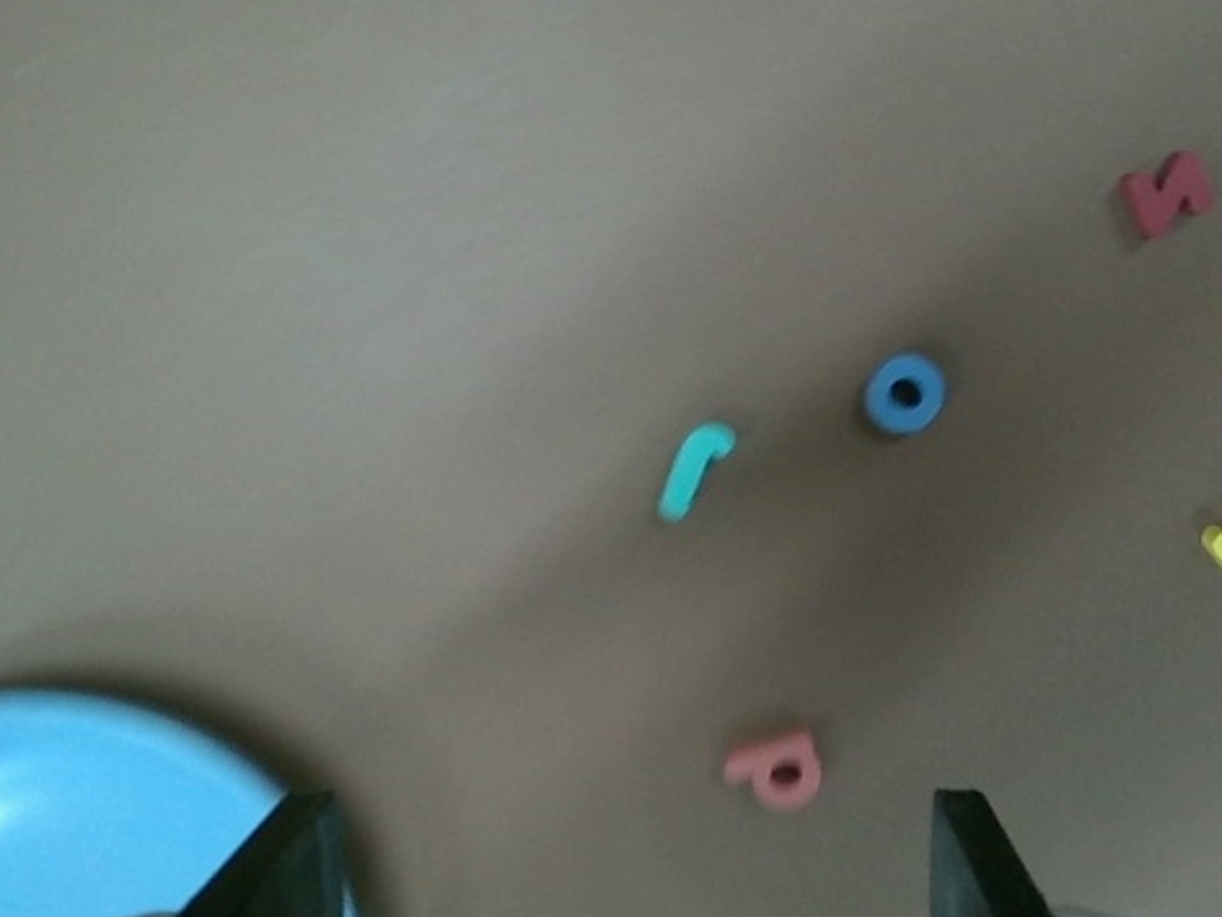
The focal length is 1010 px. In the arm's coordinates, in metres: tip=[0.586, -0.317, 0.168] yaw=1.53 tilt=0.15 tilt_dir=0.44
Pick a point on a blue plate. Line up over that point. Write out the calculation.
Blue plate: at (34, 817)
Where the gripper would land: (634, 508)
Gap right in the picture: about -0.203 m
Gap up in the picture: about -0.095 m
Picture right, in the arm's axes = (cos(yaw), sin(yaw)) = (cos(1.53), sin(1.53)) = (0.041, 0.999)
Picture up, in the arm's axes = (-sin(yaw), cos(yaw)) = (-0.999, 0.041)
Move = gap right * picture right + gap up * picture up = -0.203 * (0.041, 0.999) + (-0.095) * (-0.999, 0.041) = (0.087, -0.207) m
Goal = tip + move = (0.586, -0.317) + (0.087, -0.207) = (0.673, -0.524) m
Distance to move = sqrt(0.087^2 + (-0.207)^2) = 0.225 m
Lined up before the move (within 0.02 m)? 0.225 >= 0.02, so no
